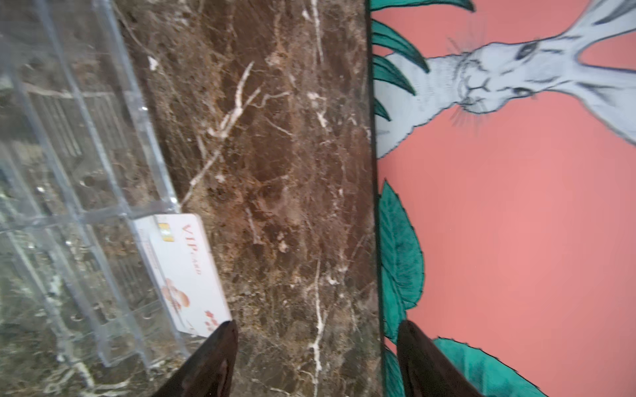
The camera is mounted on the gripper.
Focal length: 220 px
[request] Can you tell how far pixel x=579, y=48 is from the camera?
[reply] ~7.5in.
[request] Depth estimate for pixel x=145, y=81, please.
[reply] ~7.1in.
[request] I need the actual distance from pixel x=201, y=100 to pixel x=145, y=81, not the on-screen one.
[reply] ~1.6in.
